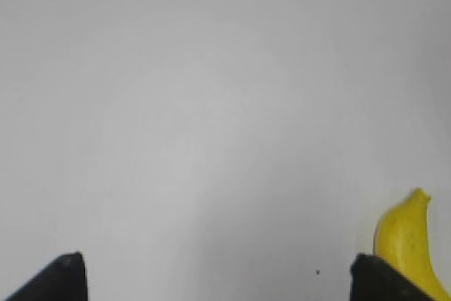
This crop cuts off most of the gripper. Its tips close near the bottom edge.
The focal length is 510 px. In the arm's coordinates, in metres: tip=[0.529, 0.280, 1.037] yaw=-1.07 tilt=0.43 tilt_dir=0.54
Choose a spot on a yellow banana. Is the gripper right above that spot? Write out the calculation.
Yellow banana: at (402, 239)
Spot straight below the gripper: (217, 224)
Offset right in the image ~ 0.131 m
Offset up in the image ~ -0.007 m
Image right, in the arm's axes = (cos(yaw), sin(yaw)) = (cos(-1.07), sin(-1.07)) = (0.480, -0.877)
Image up, in the arm's axes = (-sin(yaw), cos(yaw)) = (0.877, 0.480)
Move = offset right * image right + offset up * image up = 0.131 * (0.480, -0.877) + (-0.007) * (0.877, 0.480) = (0.057, -0.118) m
Goal = tip + move = (0.529, 0.280) + (0.057, -0.118) = (0.586, 0.162) m
Length of the move = sqrt(0.057**2 + (-0.118)**2) = 0.131 m
Lined up (within 0.02 m)? 0.131 >= 0.02, so no
